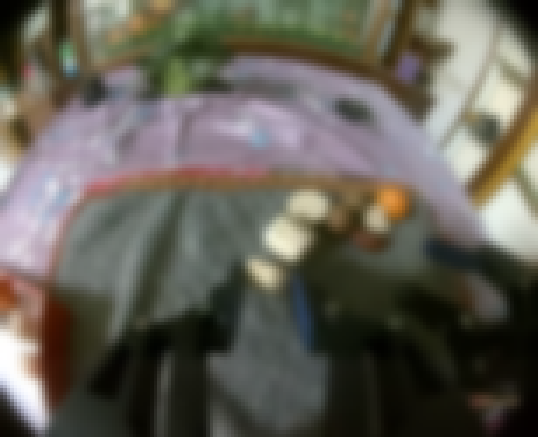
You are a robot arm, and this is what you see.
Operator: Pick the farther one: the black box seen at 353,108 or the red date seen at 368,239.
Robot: The black box
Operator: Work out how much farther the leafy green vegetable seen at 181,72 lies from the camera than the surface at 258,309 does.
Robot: 3.9 in
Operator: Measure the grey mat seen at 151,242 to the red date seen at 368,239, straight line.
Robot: 6.2 in
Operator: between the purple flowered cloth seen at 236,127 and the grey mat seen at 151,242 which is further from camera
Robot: The purple flowered cloth
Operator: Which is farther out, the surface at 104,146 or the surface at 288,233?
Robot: The surface at 104,146
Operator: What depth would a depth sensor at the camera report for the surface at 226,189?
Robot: 6.3 in
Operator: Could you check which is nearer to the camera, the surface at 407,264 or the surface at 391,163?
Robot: The surface at 407,264
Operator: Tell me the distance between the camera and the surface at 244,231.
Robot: 5.7 in
